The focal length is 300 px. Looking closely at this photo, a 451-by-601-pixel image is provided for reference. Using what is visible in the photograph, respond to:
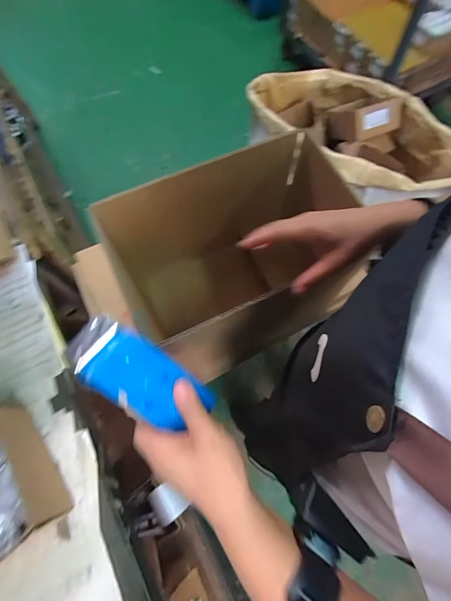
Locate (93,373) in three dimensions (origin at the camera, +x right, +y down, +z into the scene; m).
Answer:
(-0.122, 0.068, 0.287)

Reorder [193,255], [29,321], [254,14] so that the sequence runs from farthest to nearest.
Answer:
[254,14] > [193,255] > [29,321]

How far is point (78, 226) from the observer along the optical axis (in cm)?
134.5

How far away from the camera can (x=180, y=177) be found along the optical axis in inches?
20.90

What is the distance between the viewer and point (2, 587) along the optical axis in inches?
16.97

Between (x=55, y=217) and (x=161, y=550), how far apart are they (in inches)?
47.74

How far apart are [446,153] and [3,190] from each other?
3.961 feet

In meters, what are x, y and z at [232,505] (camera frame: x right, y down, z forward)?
(0.007, 0.161, 0.233)

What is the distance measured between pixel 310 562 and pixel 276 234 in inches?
12.07

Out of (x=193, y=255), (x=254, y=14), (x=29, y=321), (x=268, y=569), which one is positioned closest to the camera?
(x=268, y=569)

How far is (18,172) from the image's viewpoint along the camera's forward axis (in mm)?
952

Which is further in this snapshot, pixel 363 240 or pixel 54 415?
pixel 54 415

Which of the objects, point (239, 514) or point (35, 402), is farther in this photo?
point (35, 402)

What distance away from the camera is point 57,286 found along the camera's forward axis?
82.6cm

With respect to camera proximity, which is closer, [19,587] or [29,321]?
[19,587]

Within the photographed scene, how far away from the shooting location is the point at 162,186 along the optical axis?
536mm

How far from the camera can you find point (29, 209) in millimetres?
882

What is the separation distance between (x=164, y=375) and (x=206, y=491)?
4.23 inches

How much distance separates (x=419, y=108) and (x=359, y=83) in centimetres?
21.4

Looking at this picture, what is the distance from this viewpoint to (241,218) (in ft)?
2.345

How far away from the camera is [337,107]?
41.95 inches

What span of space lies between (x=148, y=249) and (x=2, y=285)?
0.281 m

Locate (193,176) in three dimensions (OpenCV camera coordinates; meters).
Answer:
(-0.054, -0.221, 0.540)
